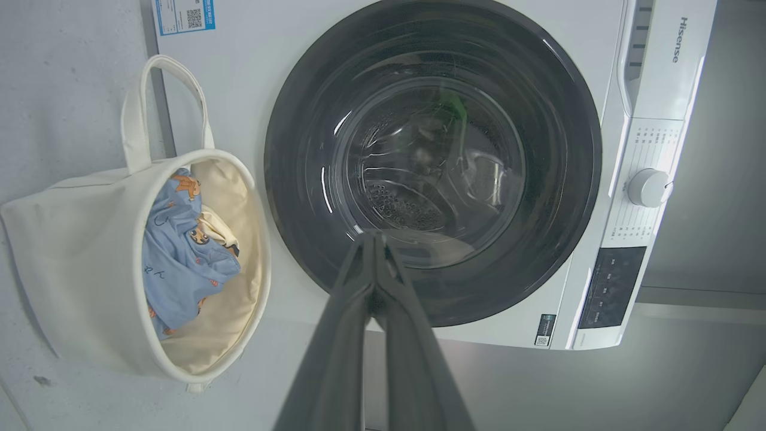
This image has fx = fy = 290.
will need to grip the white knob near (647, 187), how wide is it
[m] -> 0.047 meters
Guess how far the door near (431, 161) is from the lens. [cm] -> 48.3 centimeters
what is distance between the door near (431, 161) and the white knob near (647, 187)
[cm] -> 30.5 centimeters
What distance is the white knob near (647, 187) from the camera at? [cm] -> 38.9 centimeters
